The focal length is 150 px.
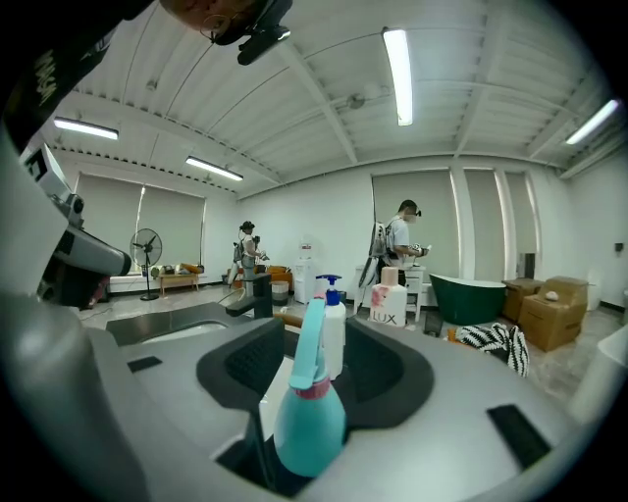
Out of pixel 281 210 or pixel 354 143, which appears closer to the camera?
pixel 354 143

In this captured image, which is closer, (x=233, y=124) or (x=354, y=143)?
(x=233, y=124)

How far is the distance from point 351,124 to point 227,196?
3.978 meters

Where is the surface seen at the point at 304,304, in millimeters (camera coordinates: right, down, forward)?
(-195, 1054, 2650)

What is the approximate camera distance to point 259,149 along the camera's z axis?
232.6cm

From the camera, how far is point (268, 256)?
3698 mm

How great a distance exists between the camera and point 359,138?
6.803ft

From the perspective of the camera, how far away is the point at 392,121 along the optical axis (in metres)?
1.589

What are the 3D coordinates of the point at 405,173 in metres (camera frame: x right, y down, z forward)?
(1.702, -1.412, 2.352)

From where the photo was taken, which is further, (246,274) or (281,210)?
(281,210)

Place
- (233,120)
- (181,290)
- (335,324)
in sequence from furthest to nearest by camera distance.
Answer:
1. (181,290)
2. (233,120)
3. (335,324)

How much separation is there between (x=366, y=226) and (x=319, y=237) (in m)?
0.982

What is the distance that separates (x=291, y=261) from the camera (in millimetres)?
3363

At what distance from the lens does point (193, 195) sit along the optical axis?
326.8cm

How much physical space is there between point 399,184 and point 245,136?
282.5 centimetres

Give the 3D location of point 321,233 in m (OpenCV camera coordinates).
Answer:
(0.129, -0.297, 3.064)

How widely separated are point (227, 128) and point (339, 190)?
7.525 feet

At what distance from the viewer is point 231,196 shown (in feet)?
13.592

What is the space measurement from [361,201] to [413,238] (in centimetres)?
117.8

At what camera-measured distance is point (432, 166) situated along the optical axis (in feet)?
6.790

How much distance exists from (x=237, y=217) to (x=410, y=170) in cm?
476.0

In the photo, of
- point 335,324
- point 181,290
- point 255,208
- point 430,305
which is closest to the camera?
point 335,324

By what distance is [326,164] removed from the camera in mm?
2814
